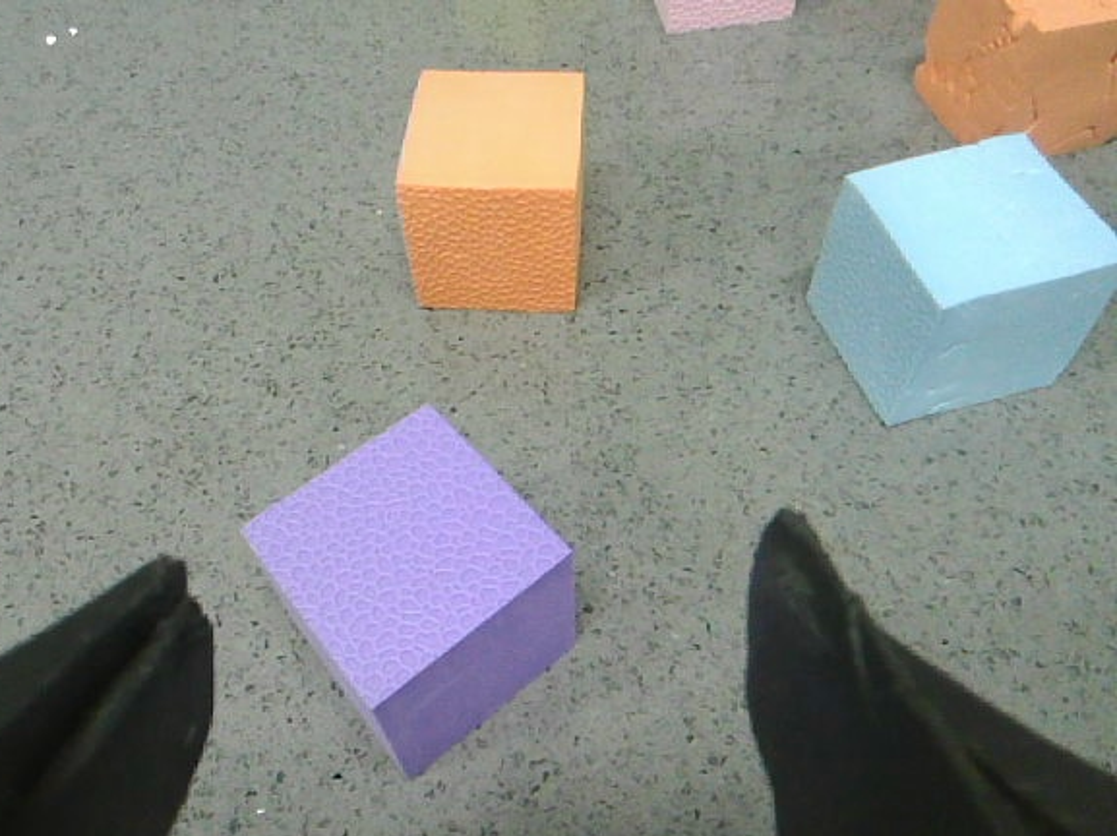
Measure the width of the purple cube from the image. 2.4 inches
